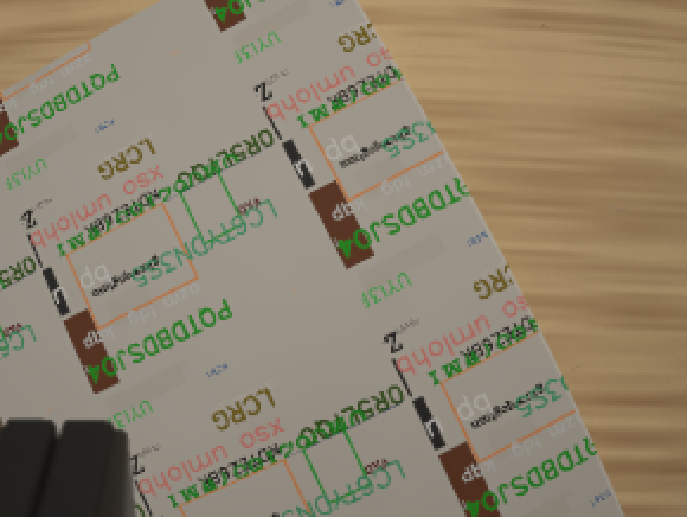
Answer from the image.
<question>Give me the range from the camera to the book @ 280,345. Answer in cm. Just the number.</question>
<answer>19</answer>
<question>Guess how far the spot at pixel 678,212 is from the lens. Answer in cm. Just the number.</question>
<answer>21</answer>
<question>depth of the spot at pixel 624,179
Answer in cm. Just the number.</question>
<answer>21</answer>
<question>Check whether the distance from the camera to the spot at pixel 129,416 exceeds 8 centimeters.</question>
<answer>Yes</answer>
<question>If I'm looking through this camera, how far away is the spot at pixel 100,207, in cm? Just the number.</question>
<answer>20</answer>
